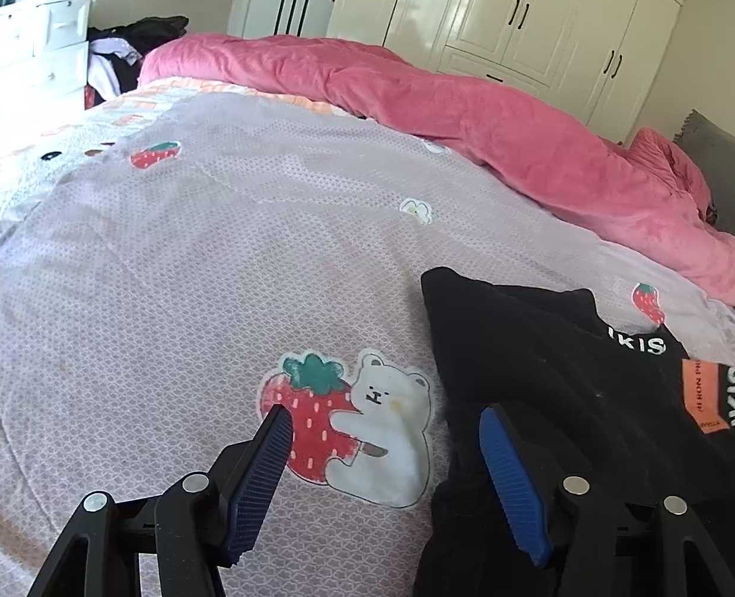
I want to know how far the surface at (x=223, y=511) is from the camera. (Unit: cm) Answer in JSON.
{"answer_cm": 6.5}
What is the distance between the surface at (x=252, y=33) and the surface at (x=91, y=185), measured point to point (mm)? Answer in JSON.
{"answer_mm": 3212}
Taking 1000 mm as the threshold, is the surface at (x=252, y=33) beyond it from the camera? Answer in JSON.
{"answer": true}
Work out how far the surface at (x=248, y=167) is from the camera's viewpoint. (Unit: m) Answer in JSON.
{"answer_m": 0.319}
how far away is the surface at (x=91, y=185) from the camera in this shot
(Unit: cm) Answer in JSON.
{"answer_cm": 25.1}
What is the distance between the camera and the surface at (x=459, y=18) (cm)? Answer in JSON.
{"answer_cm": 186.0}
